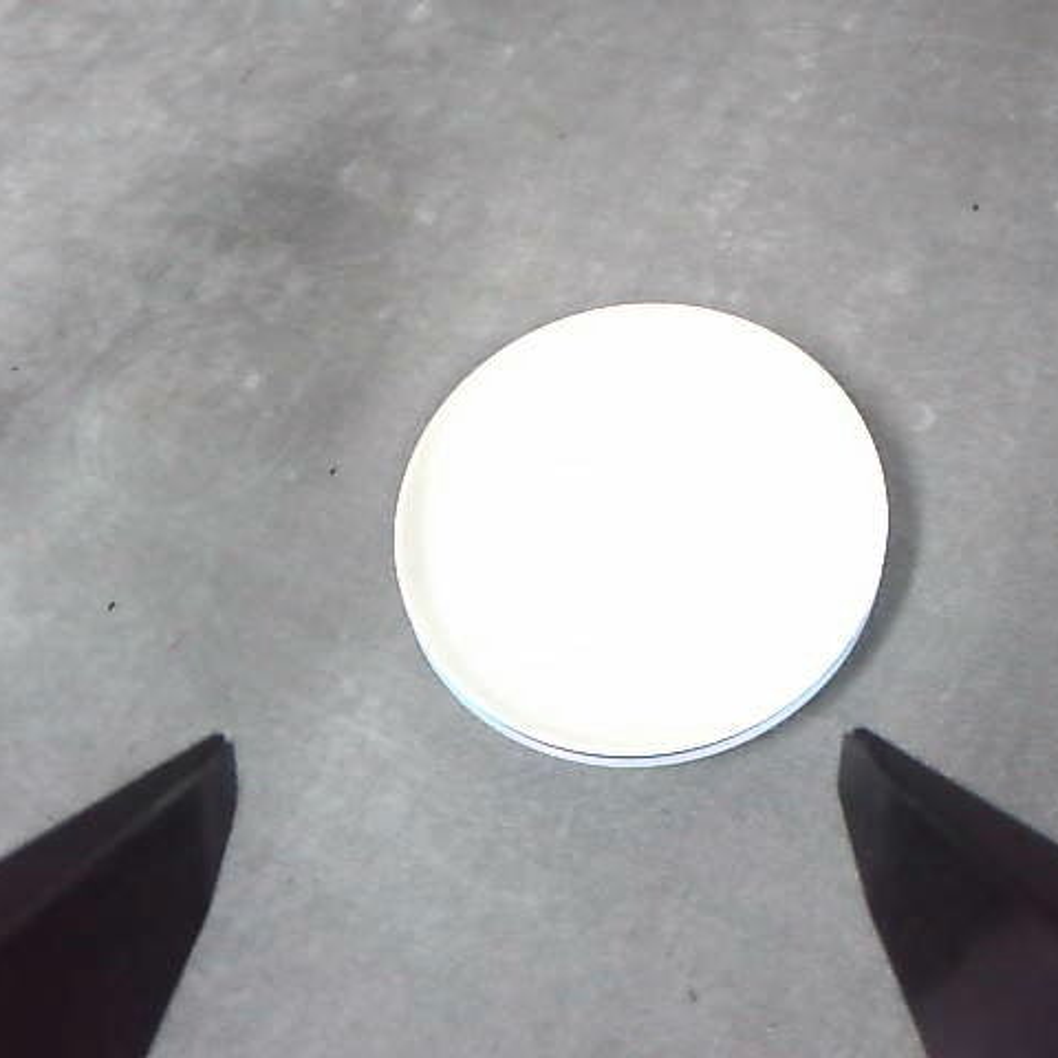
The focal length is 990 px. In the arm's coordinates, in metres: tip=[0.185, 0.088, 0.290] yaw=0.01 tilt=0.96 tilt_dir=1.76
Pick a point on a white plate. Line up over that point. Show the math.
White plate: pixel (642, 532)
Going straight down, the gripper lands at: (723, 1017)
Gap right in the picture ≈ -0.016 m
Gap up in the picture ≈ 0.189 m
Picture right, in the arm's axes = (cos(yaw), sin(yaw)) = (cos(0.01), sin(0.01)) = (1.000, 0.010)
Picture up, in the arm's axes = (-sin(yaw), cos(yaw)) = (-0.010, 1.000)
Move = gap right * picture right + gap up * picture up = -0.016 * (1.000, 0.010) + 0.189 * (-0.010, 1.000) = (-0.018, 0.189) m
New position = tip + move = (0.185, 0.088) + (-0.018, 0.189) = (0.167, 0.277) m
Distance to move = sqrt((-0.018)^2 + 0.189^2) = 0.190 m
Lined up already (within 0.02 m)? 0.190 >= 0.02, so no
